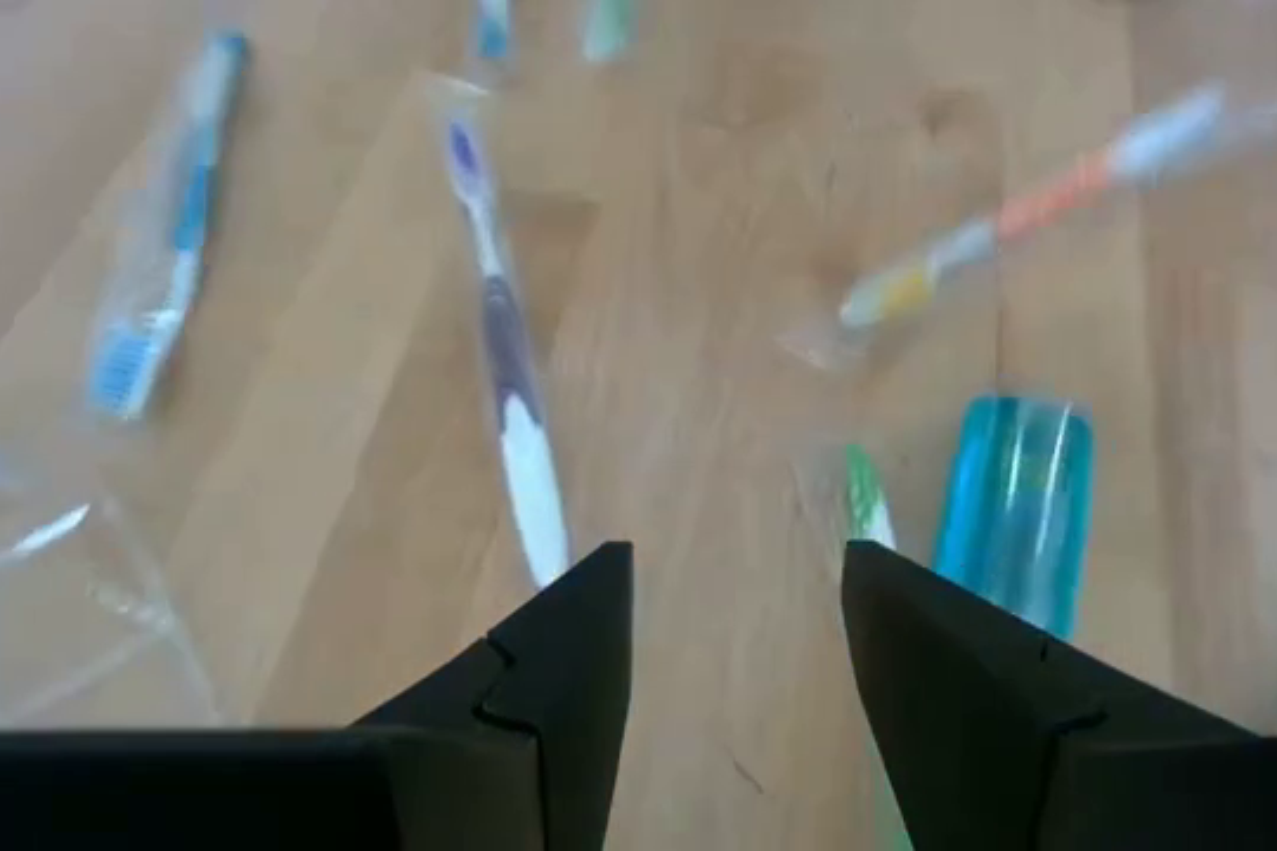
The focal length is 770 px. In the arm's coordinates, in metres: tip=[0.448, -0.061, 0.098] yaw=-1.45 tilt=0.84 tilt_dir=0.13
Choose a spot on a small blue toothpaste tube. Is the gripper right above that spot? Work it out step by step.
Small blue toothpaste tube: pixel (1013, 509)
Spot straight below the gripper: (709, 689)
Offset right in the image ≈ 0.081 m
Offset up in the image ≈ 0.042 m
Image right, in the arm's axes = (cos(yaw), sin(yaw)) = (cos(-1.45), sin(-1.45)) = (0.121, -0.993)
Image up, in the arm's axes = (-sin(yaw), cos(yaw)) = (0.993, 0.121)
Move = offset right × image right + offset up × image up = 0.081 × (0.121, -0.993) + 0.042 × (0.993, 0.121) = (0.052, -0.075) m
Target = tip + move = (0.448, -0.061) + (0.052, -0.075) = (0.500, -0.136) m
Length of the move = √(0.052² + (-0.075)²) = 0.091 m
Lined up (within 0.02 m)? 0.091 ≥ 0.02, so no
